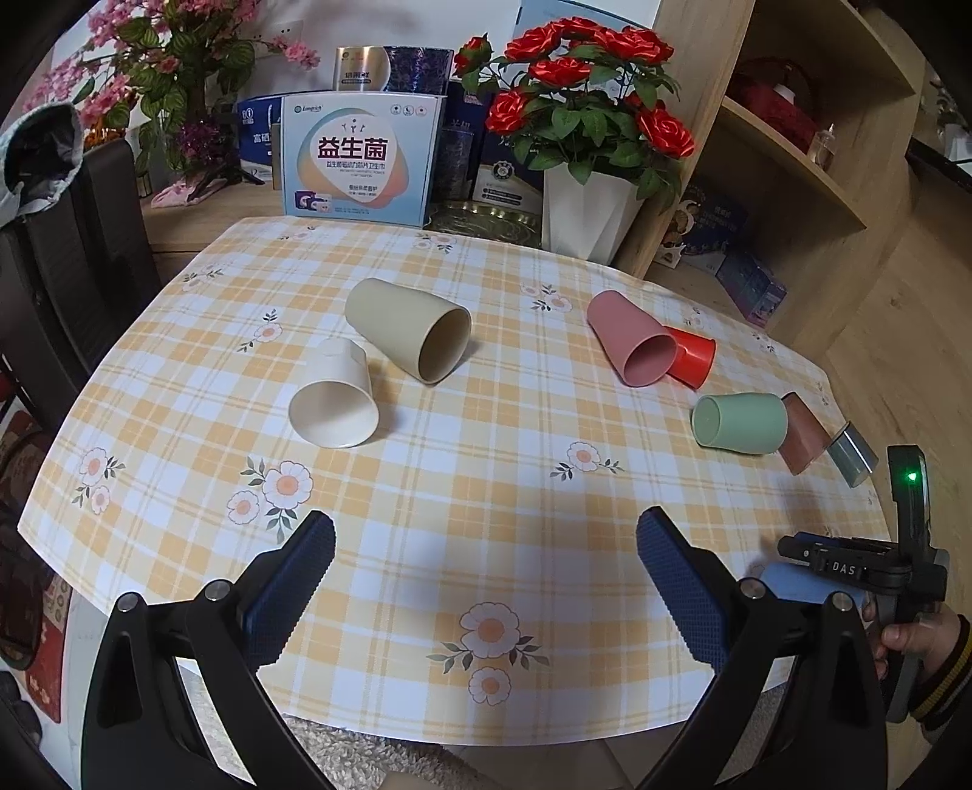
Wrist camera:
Prompt: dist the beige cup at (420, 330) to the green cup at (747, 423)? Measure in inches.
Response: 13 inches

Prompt: With the gripper opened to 1 inch, will the beige cup at (420, 330) fit between the fingers? Yes or no?
Response: No

Prompt: Of the beige cup at (420, 330) and the flower pot at (588, 220), which has the smaller depth?
Response: The beige cup

Prompt: Camera distance of the green cup at (747, 423)? Measure in inches.
Response: 12 inches

